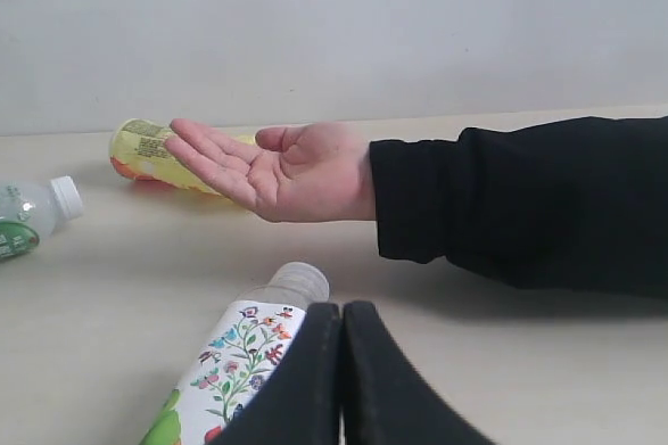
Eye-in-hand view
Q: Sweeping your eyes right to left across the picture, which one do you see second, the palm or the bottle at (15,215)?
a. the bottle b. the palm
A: a.
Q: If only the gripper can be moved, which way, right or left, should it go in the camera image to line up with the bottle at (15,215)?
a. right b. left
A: b.
